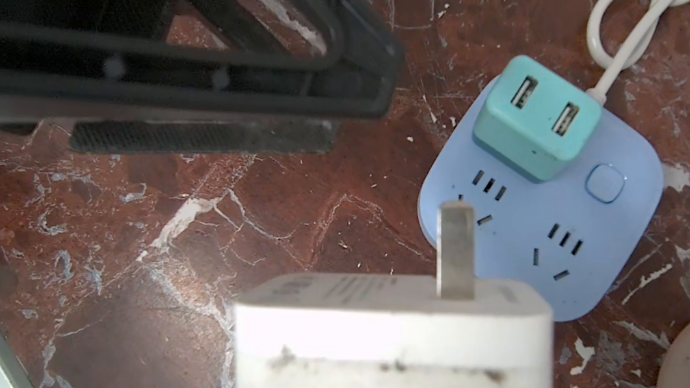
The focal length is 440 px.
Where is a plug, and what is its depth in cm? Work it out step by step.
Location: (537, 122)
Opposite edges: (489, 92), (580, 150)
Size in the image = sqrt((580 - 489)**2 + (150 - 92)**2) = 108 px
Physical size ~ 4.0 cm
Distance from the camera = focal length * physical size / size in the image = 440 * 4.0 / 108 = 16.3 cm
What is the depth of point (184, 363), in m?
0.237
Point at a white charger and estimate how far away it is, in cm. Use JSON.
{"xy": [394, 374], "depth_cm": 6.9}
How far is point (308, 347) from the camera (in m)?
0.071
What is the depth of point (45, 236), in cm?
25.0
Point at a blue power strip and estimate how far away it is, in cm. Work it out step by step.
Location: (558, 234)
Opposite edges: (449, 138), (634, 247)
Size in the image = sqrt((634 - 449)**2 + (247 - 138)**2) = 215 px
Physical size ~ 9.9 cm
Distance from the camera = focal length * physical size / size in the image = 440 * 9.9 / 215 = 20.3 cm
